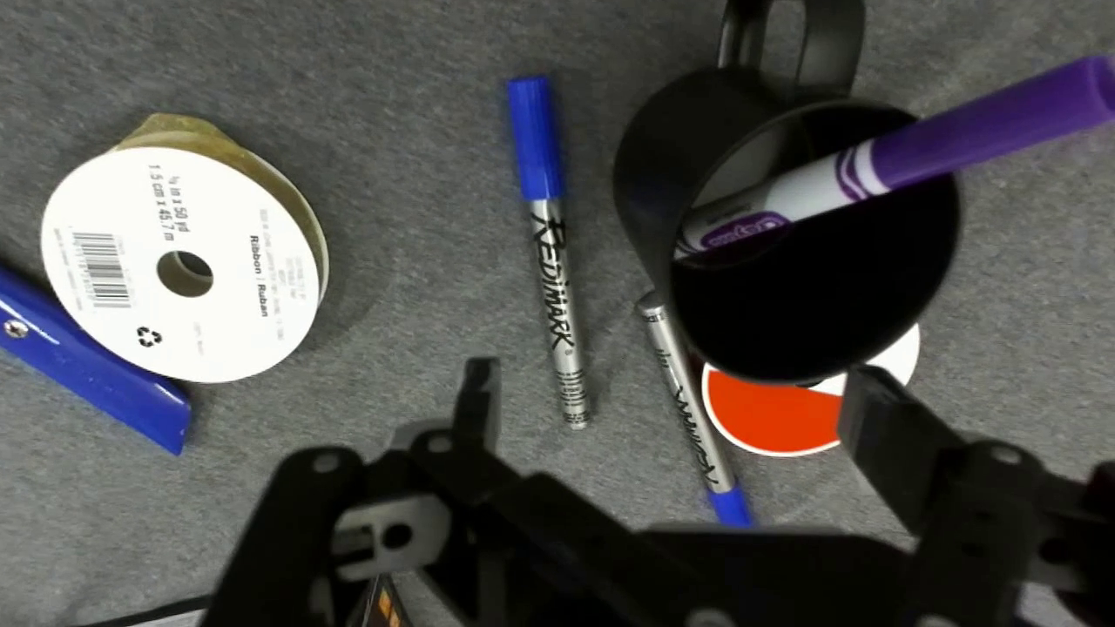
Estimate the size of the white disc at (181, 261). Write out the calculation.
True size ≈ 10.4 cm
Edge pixels: (108, 349), (265, 161)
Size in pixels = √((265 - 108)² + (349 - 161)²) = 245 px
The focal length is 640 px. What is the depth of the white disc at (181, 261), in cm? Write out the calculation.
Depth = focal length × true size / size in pixels = 640 × 10.4 / 245 = 27.2 cm
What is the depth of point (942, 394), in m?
0.340
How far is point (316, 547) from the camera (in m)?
0.088
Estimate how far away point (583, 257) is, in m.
0.293
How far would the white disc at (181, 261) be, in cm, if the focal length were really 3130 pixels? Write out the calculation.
Depth = focal length × true size / size in pixels = 3130 × 10.4 / 245 = 132.9 cm
